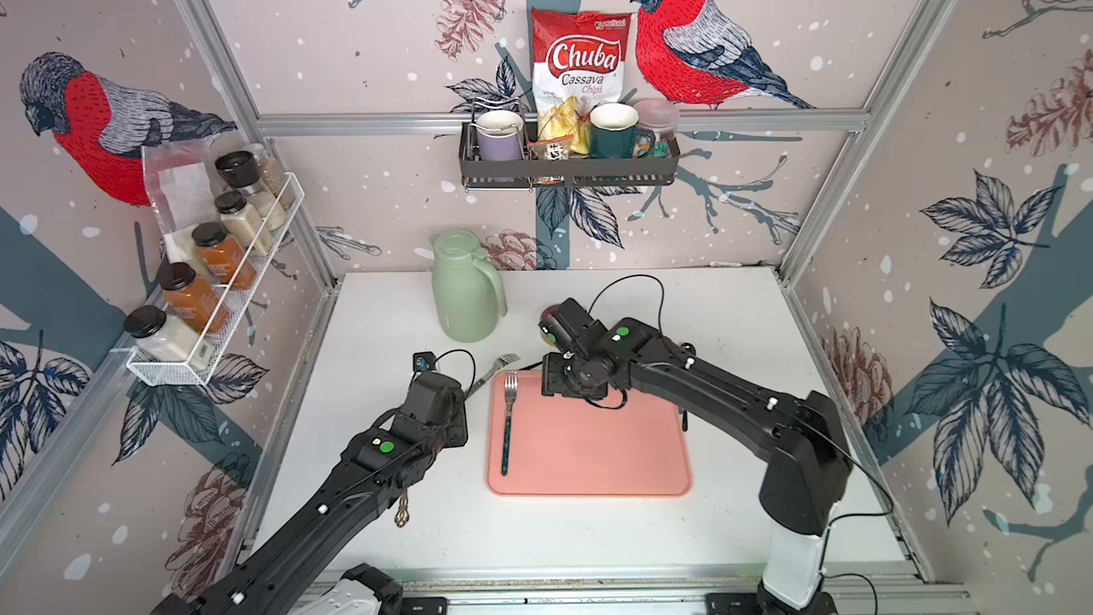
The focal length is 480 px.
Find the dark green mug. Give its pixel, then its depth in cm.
(615, 134), 84.1 cm
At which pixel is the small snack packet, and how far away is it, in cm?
(559, 148), 85.9 cm
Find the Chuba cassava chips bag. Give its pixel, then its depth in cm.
(581, 59), 80.6 cm
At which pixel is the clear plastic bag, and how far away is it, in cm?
(184, 183), 71.5 cm
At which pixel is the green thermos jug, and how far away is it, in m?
(468, 286), 0.967 m
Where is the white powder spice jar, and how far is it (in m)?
(156, 335), 0.607 m
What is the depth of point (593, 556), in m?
0.814
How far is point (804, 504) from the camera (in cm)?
47.8
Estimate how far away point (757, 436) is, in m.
0.495
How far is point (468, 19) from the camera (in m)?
0.847
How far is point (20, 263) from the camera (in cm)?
53.7
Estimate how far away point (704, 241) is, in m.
1.246
